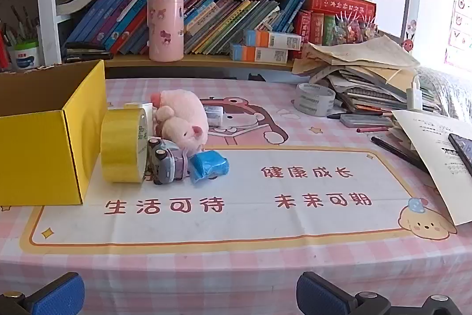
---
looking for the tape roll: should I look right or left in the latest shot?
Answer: left
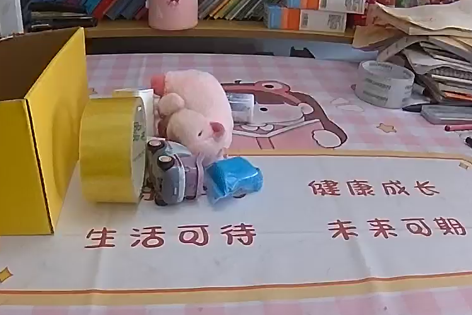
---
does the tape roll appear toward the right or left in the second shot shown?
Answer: left
